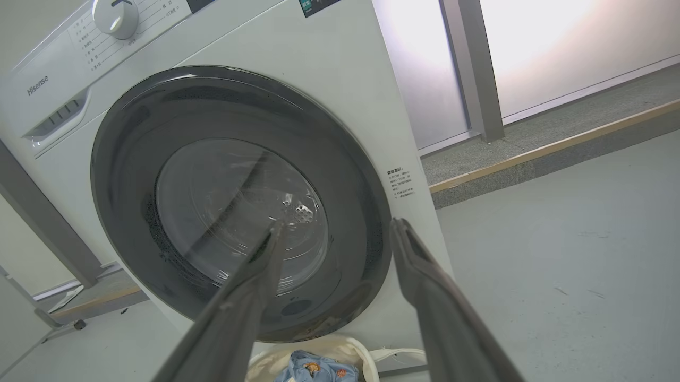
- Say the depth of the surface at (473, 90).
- It's about 117.6 centimetres away.
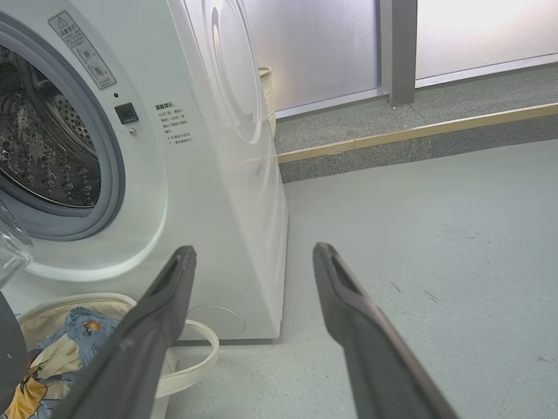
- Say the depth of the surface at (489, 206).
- It's about 81.9 centimetres away.
